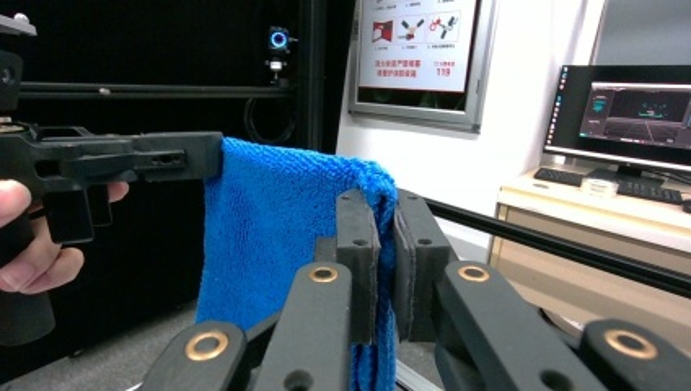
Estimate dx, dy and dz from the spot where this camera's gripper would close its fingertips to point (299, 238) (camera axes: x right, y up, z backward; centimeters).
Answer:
(-3.0, -1.3, -4.9)

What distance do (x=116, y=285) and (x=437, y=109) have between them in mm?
1397

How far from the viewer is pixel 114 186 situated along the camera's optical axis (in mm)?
196

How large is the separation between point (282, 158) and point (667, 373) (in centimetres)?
14.7

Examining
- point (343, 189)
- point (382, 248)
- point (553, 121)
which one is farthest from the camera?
point (553, 121)

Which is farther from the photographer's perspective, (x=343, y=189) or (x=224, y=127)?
(x=224, y=127)

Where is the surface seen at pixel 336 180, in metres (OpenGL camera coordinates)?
(-0.003, 0.006, -0.130)

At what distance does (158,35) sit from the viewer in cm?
111.9

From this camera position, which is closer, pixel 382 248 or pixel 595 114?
pixel 382 248

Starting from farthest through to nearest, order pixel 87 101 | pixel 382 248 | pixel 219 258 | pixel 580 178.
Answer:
pixel 580 178
pixel 87 101
pixel 219 258
pixel 382 248

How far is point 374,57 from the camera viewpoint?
1.48 m

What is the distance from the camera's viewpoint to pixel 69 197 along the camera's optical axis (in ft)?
0.55

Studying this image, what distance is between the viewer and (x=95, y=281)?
4.238ft

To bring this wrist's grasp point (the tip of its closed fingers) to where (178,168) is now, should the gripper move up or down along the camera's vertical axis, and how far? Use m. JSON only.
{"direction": "up", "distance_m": 0.020}

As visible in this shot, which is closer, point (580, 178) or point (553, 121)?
point (580, 178)

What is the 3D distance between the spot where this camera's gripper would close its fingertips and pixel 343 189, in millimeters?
20

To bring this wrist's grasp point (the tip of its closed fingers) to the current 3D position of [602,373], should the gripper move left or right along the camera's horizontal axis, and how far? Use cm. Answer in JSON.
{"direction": "right", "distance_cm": 2.9}

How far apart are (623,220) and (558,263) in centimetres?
25.2

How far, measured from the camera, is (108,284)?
1329 mm

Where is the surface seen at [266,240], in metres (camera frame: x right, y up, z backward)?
(-0.040, -0.023, -0.181)

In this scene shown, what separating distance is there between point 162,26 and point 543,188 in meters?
1.38

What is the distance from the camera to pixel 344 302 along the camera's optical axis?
0.06m

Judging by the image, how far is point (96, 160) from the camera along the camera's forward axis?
6.41 inches

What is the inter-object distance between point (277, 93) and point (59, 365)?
1.32m

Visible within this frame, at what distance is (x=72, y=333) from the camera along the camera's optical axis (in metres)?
1.29

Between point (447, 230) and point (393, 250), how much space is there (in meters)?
1.40

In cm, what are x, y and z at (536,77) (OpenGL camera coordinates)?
(69.8, 42.8, -127.8)
